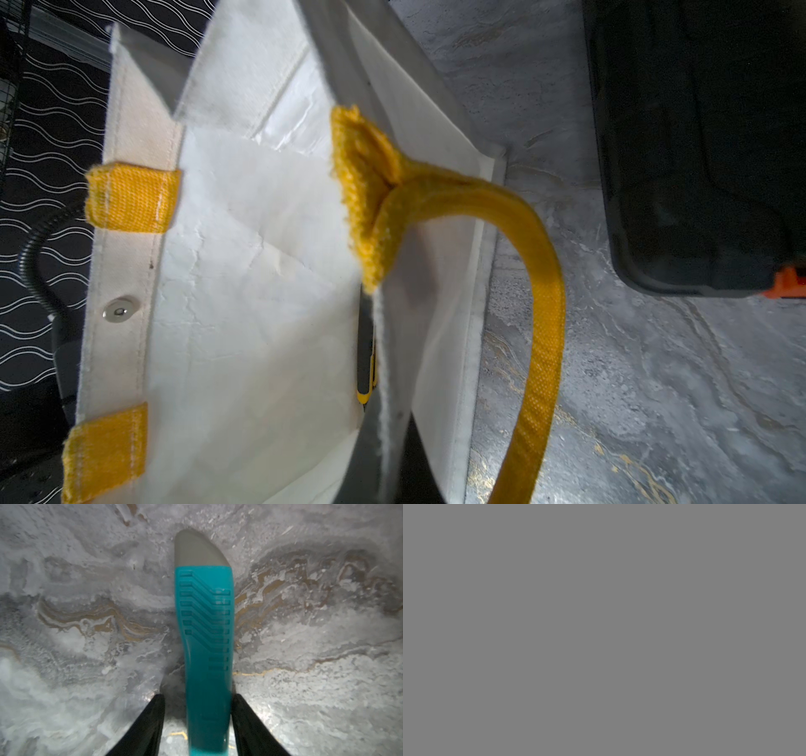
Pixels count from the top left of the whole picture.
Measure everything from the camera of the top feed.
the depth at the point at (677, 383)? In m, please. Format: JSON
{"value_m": 0.190}
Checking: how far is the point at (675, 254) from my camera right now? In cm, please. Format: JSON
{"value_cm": 14.3}
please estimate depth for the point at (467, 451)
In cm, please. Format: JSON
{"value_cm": 26.3}
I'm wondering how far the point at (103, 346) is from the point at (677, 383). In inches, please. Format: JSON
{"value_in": 14.6}
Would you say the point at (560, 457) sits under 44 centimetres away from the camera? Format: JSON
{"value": true}
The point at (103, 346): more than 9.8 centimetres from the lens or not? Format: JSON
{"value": true}
